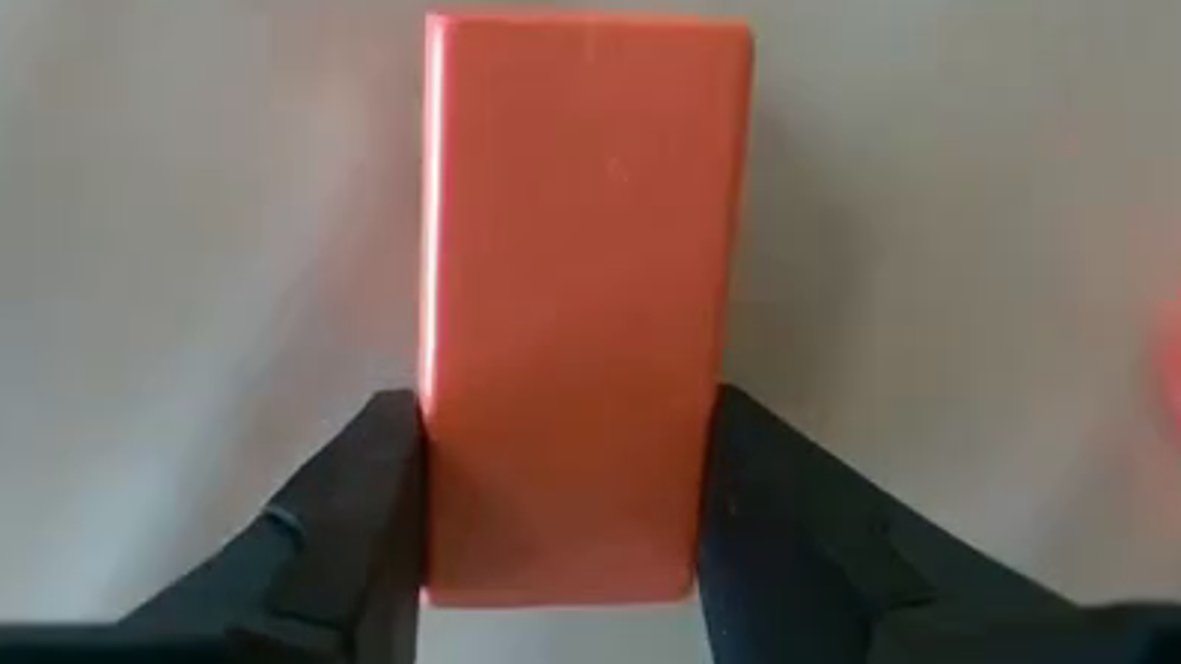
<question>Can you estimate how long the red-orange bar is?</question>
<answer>Around 5.7 cm</answer>
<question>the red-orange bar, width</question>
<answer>Around 2.8 cm</answer>
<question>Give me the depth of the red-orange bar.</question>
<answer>Around 8.8 cm</answer>
